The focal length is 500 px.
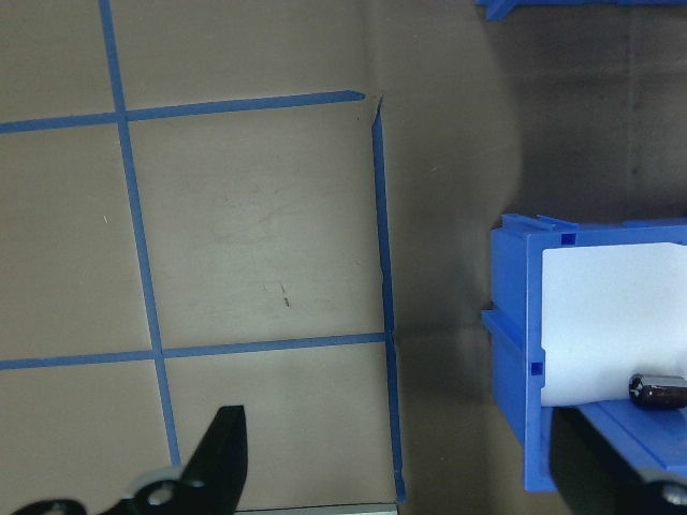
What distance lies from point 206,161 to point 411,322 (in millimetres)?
258

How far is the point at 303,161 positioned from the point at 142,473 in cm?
38.1

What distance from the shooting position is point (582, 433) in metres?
0.122

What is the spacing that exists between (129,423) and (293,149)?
33.9 centimetres

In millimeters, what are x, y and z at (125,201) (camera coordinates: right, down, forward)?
(-219, -56, 488)

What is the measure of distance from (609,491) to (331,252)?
0.399 meters

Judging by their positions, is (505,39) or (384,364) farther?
(384,364)

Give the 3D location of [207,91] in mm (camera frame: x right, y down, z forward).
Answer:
(-132, -157, 467)

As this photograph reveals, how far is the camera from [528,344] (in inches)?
14.31

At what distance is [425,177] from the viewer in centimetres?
47.9

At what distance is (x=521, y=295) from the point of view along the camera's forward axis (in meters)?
0.405

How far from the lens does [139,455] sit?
0.538 m

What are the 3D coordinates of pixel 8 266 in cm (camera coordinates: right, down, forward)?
(-34.4, 0.9, 50.1)

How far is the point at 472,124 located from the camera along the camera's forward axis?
469mm

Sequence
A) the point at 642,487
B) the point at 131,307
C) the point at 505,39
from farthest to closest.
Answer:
the point at 131,307
the point at 505,39
the point at 642,487

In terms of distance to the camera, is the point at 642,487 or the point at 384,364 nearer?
the point at 642,487

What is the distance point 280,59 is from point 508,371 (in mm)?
355

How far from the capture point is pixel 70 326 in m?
0.512

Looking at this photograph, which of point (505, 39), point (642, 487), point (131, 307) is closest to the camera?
point (642, 487)

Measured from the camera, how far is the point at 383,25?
0.454 meters

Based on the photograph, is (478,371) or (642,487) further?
(478,371)

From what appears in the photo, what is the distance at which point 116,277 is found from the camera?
50.2cm

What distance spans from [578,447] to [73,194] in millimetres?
502
